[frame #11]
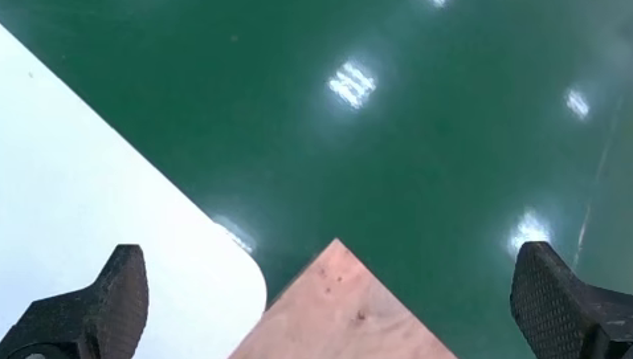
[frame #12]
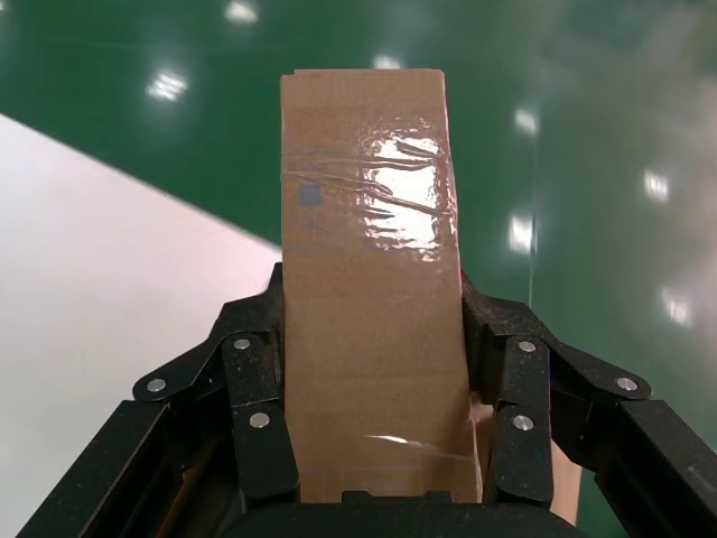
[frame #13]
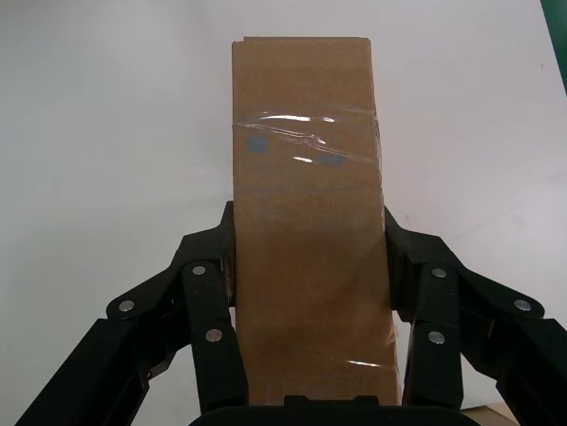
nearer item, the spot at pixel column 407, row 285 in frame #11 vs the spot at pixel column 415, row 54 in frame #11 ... the spot at pixel column 407, row 285 in frame #11
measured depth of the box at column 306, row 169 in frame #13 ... 149mm
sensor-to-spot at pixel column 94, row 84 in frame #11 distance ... 570mm
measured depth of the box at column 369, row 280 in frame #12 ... 146mm
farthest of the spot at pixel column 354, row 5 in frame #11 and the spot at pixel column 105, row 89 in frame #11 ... the spot at pixel column 354, row 5 in frame #11
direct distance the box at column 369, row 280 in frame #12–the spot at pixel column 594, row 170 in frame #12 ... 975mm
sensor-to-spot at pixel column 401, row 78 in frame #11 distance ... 728mm
